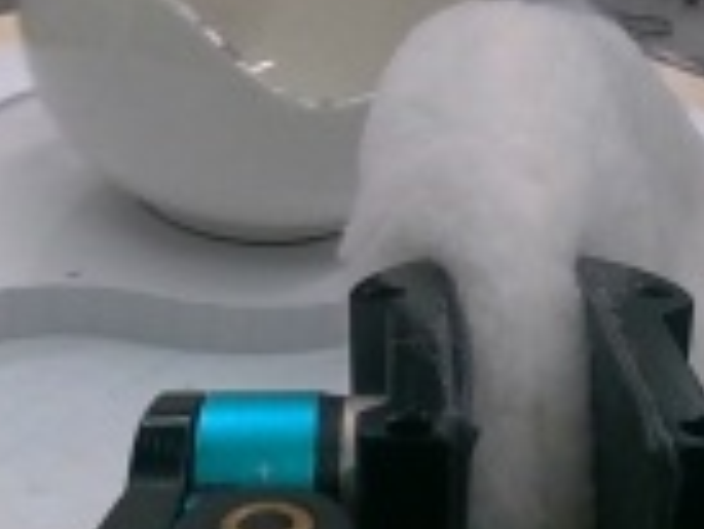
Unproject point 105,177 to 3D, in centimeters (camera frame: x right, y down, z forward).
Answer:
(-7.0, -2.4, 32.7)

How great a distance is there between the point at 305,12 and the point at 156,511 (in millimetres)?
286

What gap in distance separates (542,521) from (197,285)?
0.710 feet

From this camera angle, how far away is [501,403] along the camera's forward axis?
0.334 feet

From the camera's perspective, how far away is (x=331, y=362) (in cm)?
30.5

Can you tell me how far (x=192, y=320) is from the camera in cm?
30.0

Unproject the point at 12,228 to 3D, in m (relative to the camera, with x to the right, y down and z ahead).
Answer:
(-0.094, -0.009, 0.319)

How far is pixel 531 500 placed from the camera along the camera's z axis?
0.098m

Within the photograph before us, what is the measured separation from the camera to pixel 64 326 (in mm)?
299

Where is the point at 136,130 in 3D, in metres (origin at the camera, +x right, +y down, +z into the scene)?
(-0.056, -0.034, 0.298)

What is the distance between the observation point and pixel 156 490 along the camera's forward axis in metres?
0.089

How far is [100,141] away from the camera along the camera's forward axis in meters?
0.309

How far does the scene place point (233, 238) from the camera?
326 mm

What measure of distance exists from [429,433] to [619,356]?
0.020 meters

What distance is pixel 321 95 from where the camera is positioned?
357 millimetres
